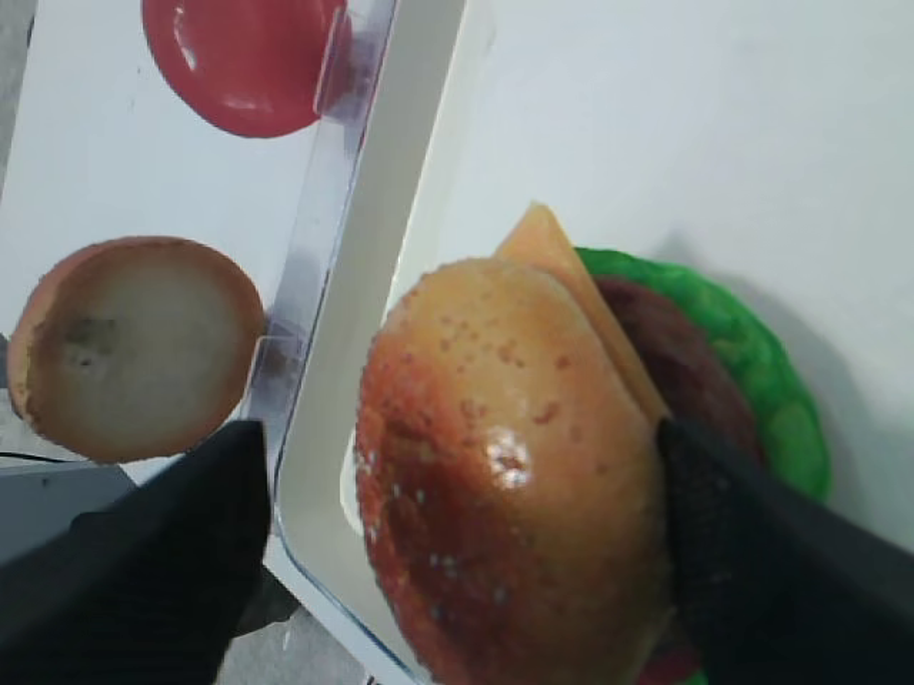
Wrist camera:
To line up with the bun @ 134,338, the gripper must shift left.
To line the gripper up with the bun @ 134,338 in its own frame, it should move 125 mm to the left and 39 mm down.
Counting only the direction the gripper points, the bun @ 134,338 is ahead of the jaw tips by 146 mm.
